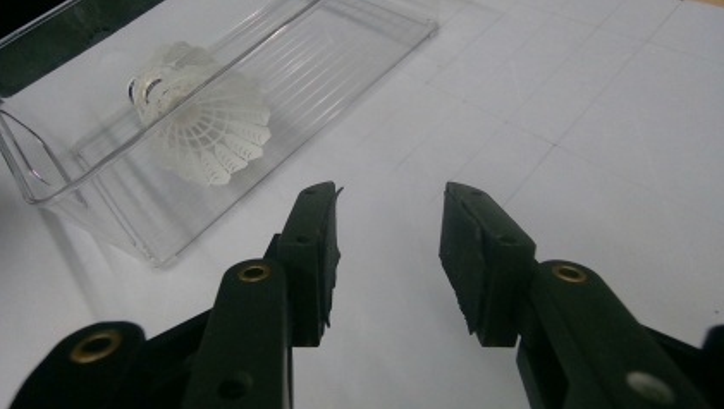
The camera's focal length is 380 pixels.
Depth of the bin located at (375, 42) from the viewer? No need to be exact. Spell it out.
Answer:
Twenty-eight centimetres
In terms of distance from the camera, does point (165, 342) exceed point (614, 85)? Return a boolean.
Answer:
False
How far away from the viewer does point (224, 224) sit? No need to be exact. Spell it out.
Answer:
Twenty-two centimetres
